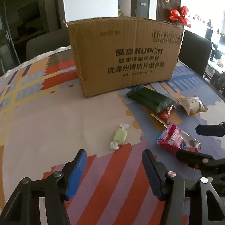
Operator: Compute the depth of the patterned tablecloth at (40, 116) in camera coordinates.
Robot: Roughly 21.4 centimeters
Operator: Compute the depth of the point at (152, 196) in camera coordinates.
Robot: Roughly 11.8 centimeters
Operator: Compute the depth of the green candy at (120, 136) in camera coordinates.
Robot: Roughly 17.0 centimeters
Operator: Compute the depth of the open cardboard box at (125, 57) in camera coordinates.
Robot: Roughly 19.4 centimeters
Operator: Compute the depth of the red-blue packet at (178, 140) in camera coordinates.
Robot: Roughly 15.1 centimeters
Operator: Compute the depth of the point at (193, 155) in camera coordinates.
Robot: Roughly 10.5 centimeters
